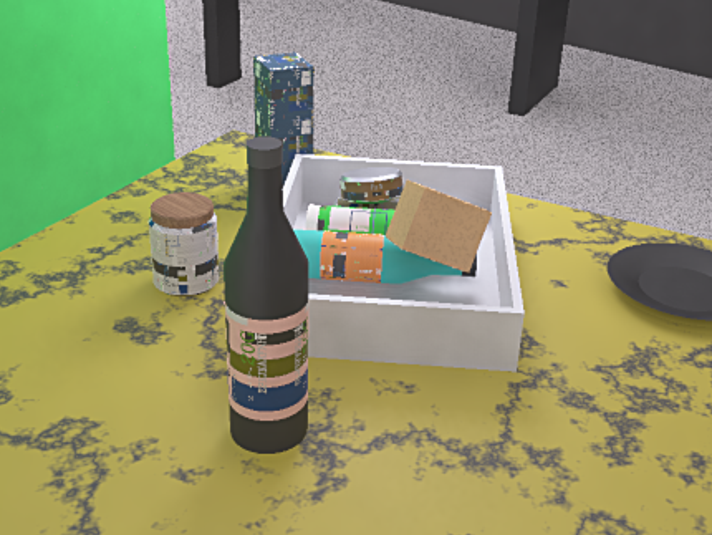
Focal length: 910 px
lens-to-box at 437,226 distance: 102 cm
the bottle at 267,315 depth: 80 cm
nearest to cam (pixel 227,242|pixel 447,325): Pixel 447,325
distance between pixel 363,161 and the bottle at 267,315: 56 cm
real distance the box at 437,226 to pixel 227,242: 35 cm
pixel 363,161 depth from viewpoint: 132 cm
